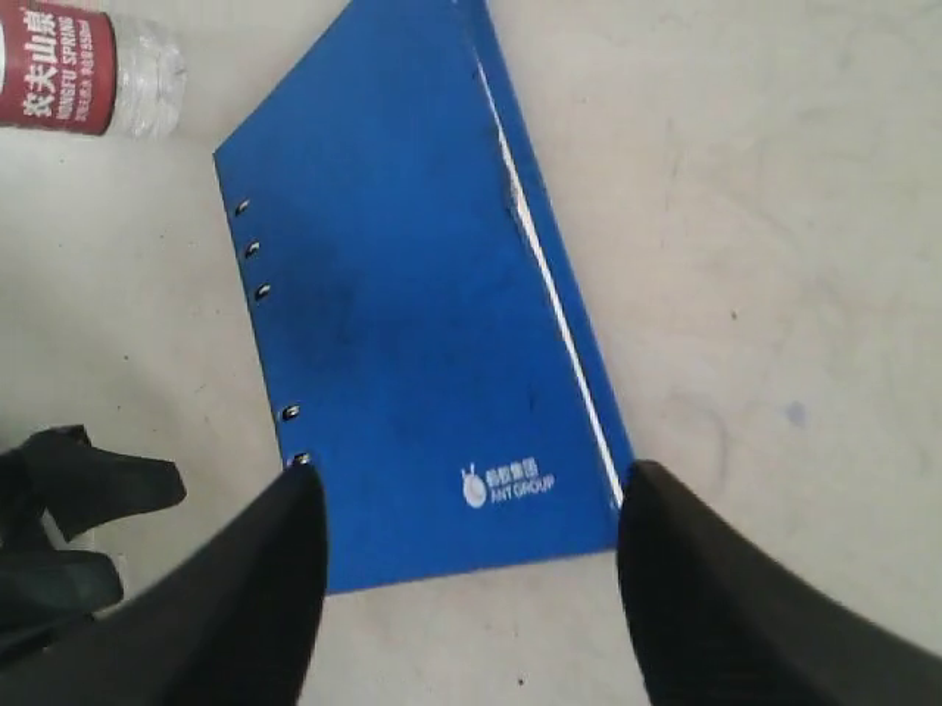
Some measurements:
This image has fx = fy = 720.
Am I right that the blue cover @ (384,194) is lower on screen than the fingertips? no
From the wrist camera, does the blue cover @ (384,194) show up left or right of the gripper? left
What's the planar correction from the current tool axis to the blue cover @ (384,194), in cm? left by 2.6 centimetres and up by 2.8 centimetres
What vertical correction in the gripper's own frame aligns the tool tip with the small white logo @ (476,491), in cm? down by 4.6 centimetres
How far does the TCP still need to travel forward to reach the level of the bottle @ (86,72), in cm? 27.2 centimetres
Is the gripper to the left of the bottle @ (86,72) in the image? no
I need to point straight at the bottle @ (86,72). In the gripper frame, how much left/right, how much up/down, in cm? left by 18.0 centimetres and up by 6.2 centimetres
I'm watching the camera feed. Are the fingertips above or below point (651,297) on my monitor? below
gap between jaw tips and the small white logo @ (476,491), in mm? 90 millimetres
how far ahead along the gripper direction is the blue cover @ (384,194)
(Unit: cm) 13.7 centimetres
